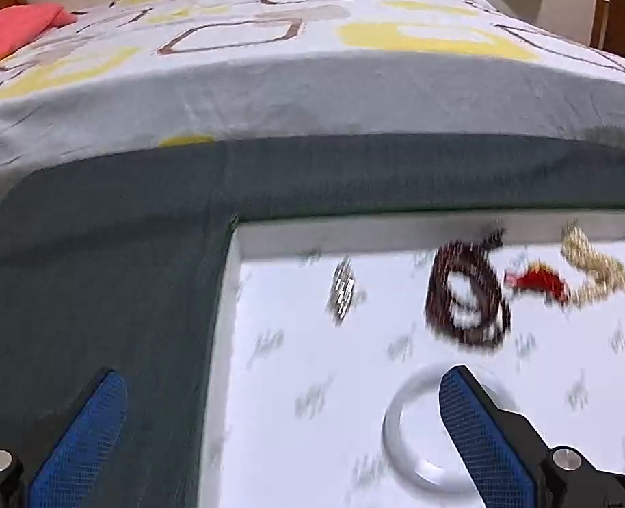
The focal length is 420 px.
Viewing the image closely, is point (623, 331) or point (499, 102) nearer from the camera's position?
point (623, 331)

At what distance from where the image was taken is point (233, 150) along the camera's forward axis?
1.429 ft

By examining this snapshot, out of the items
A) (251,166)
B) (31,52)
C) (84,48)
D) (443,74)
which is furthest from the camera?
(31,52)

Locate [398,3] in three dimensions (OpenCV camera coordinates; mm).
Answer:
(198, -553, 802)

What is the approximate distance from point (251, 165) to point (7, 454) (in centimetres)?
37.0

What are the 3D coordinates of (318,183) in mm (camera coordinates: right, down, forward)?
(6, -63, 375)

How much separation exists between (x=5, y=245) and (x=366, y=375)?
0.343m

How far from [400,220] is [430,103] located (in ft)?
0.820

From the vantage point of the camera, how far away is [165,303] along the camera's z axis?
10.11 inches

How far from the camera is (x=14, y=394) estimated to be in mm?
197

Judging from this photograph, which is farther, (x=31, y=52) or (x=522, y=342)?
(x=31, y=52)

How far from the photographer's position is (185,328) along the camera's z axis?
0.241 meters

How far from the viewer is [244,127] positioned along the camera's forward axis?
0.466 meters

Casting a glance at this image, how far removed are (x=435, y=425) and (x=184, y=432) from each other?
12.4 centimetres

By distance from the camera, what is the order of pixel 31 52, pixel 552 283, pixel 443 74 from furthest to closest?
1. pixel 31 52
2. pixel 443 74
3. pixel 552 283

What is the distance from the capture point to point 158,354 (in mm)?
226

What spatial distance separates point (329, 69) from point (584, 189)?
0.306m

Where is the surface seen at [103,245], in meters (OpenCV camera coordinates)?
(-0.169, -0.007, 0.312)

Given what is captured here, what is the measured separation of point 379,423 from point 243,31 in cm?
61.0

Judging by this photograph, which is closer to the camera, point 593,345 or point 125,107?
point 593,345

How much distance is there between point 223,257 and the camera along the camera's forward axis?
0.243m

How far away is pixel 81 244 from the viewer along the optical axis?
0.315 meters

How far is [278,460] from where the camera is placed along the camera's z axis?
6.99 inches
